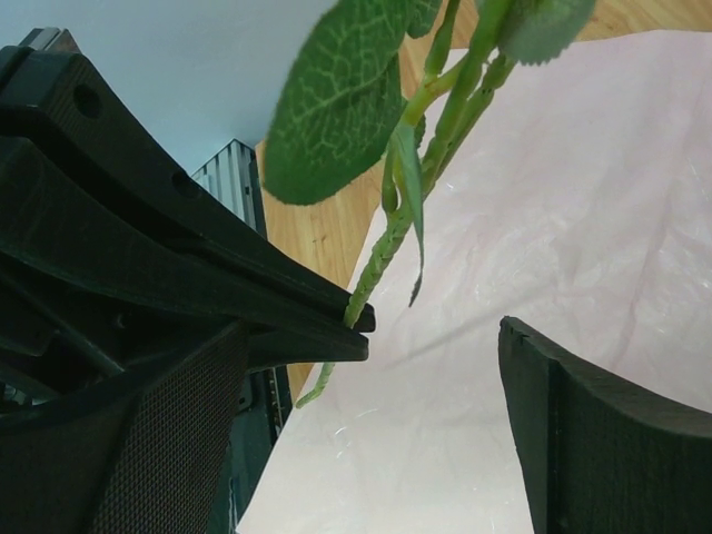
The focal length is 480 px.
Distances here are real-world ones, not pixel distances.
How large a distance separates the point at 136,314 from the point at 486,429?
304 millimetres

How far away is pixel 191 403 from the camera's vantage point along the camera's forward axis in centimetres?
10.8

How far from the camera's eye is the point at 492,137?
453mm

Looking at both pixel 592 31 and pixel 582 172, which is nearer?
pixel 582 172

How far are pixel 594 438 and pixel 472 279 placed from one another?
0.354 metres

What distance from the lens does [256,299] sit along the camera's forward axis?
0.150 metres

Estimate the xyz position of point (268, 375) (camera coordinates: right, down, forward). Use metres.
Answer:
(-0.097, 0.122, 0.549)

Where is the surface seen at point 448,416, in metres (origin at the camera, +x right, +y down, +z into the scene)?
(0.080, 0.127, 0.402)

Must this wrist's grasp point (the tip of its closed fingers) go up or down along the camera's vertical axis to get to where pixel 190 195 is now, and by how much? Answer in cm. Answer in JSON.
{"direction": "up", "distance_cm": 4.0}

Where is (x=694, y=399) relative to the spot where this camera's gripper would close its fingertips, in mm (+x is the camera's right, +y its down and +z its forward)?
(215, 68, 145)

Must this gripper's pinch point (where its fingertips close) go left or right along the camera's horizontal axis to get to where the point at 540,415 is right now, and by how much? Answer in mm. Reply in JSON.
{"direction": "right", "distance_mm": 35}

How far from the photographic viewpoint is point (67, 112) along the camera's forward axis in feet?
0.378

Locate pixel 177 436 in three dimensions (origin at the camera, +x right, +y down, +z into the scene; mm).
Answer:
(-36, 35, 101)

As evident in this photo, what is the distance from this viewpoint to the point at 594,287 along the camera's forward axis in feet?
1.162

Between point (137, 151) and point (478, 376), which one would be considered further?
point (478, 376)

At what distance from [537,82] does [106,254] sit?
427 mm

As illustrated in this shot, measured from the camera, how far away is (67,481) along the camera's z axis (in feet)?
0.226

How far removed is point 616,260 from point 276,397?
1.215 feet

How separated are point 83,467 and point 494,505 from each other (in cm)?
35.4

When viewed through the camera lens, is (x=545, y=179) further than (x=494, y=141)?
No

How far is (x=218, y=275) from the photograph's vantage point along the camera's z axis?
0.144 m

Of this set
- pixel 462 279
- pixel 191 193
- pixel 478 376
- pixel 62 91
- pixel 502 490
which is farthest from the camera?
pixel 462 279

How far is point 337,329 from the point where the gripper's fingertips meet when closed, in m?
0.021

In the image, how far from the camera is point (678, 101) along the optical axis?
349 mm

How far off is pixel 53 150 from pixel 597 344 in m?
0.346

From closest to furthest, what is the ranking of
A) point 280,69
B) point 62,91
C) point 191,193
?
point 62,91
point 191,193
point 280,69

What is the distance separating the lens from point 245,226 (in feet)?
0.510
